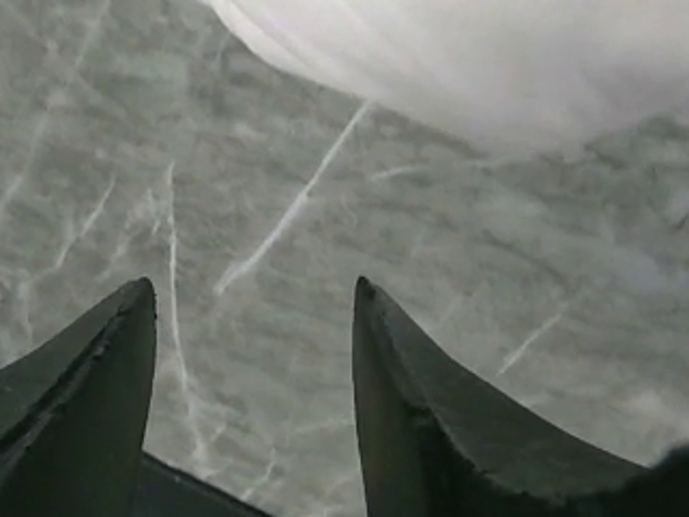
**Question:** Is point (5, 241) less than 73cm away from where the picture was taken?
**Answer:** Yep.

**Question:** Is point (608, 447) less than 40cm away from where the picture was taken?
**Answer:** Yep.

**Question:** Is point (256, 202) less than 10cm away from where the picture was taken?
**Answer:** Nope.

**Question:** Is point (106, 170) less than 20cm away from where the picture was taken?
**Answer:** Nope.

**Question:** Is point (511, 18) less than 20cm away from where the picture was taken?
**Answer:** Yep.

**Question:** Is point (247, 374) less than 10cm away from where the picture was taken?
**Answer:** Nope.

